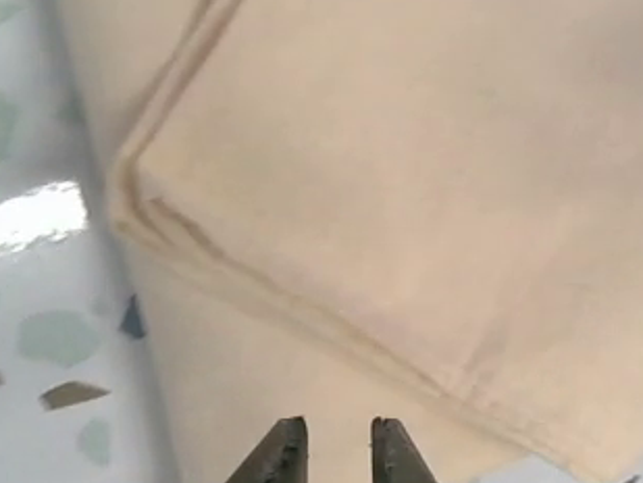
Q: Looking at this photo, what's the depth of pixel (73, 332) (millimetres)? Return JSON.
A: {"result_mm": 224}
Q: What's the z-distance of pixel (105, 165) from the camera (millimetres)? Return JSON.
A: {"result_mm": 213}
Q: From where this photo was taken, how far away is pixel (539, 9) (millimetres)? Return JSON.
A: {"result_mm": 260}
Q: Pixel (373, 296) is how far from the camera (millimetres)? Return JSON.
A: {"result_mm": 258}
